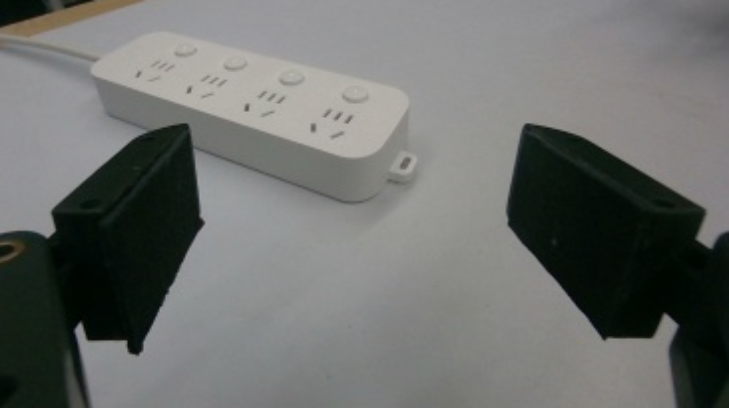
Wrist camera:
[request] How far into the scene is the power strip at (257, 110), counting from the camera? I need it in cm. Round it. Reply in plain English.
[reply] From the viewpoint of this photo, the power strip at (257, 110) is 24 cm away.
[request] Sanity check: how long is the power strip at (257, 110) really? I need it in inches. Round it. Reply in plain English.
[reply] The longest side of the power strip at (257, 110) is approximately 8 in.
